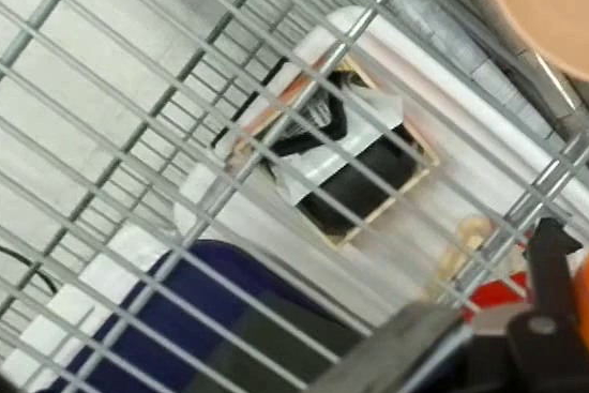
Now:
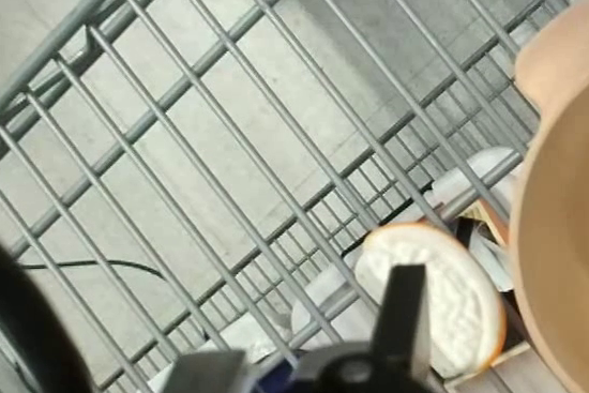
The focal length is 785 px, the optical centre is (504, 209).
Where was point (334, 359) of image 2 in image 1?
on the gripper
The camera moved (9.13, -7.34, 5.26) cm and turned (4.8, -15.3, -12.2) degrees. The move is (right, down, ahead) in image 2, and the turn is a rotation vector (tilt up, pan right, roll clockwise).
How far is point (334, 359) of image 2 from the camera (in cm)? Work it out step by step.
In image 1: it moves with the camera, so can't triangulate
Estimated depth: about 11.4 cm
